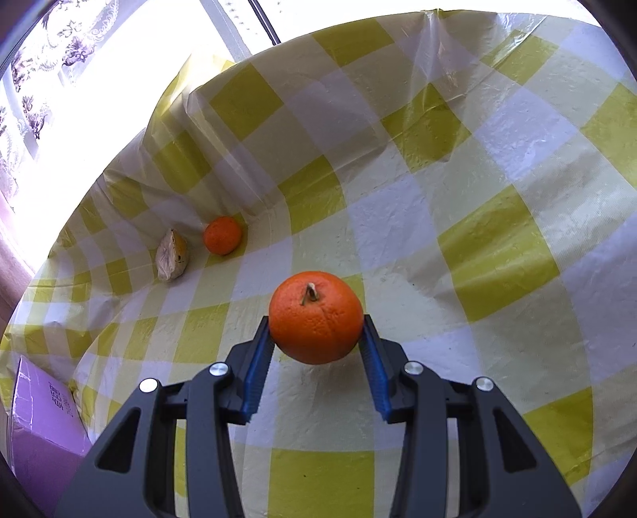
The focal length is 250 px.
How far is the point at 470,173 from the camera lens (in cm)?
12.3

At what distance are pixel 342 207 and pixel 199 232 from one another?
17.9 centimetres

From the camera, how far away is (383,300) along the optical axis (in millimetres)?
146

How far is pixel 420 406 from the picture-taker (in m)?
0.058

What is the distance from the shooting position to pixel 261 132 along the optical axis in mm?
197

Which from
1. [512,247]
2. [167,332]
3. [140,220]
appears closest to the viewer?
[512,247]

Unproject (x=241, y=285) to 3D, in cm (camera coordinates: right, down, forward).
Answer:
(-6.7, 2.0, 21.0)

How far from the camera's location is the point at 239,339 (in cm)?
17.0

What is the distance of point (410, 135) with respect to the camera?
16.2 centimetres

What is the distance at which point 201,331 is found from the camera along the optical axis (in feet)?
0.626

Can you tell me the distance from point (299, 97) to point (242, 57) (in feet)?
0.407

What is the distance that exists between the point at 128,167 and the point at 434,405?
0.331 m

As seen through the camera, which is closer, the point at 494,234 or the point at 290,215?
the point at 494,234

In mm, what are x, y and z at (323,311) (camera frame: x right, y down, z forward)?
(2, 20, 98)

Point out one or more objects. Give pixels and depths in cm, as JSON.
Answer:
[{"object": "orange", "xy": [316, 316], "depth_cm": 9.7}]

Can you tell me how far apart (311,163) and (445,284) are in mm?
149

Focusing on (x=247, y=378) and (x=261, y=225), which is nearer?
(x=247, y=378)

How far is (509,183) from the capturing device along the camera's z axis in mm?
97
